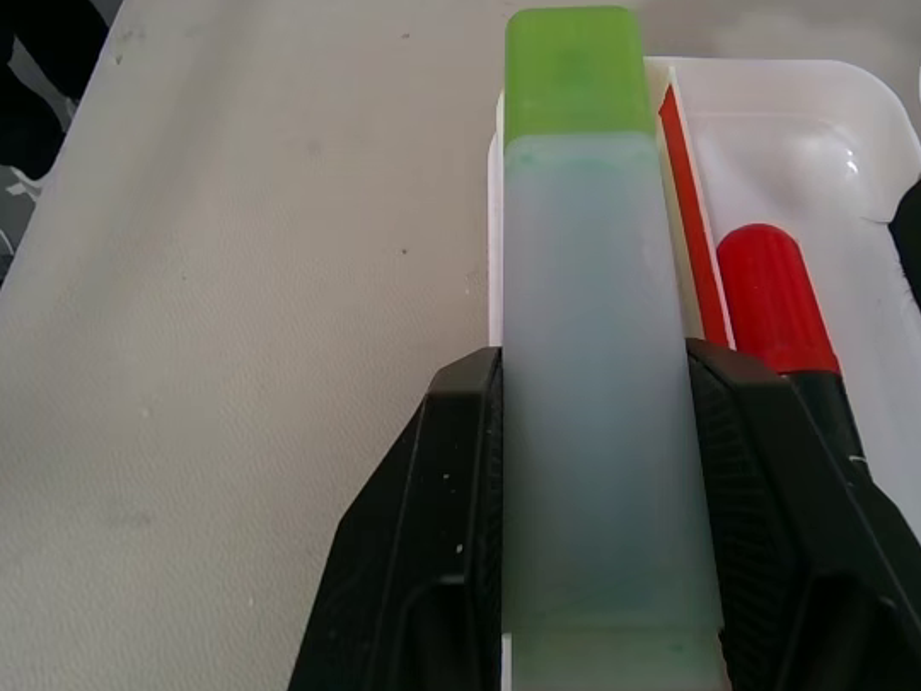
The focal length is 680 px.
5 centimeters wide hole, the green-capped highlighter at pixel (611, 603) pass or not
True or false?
true
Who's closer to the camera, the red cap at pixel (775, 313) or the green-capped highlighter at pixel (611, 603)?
the green-capped highlighter
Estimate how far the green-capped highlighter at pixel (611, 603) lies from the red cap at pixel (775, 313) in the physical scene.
7.4 centimeters
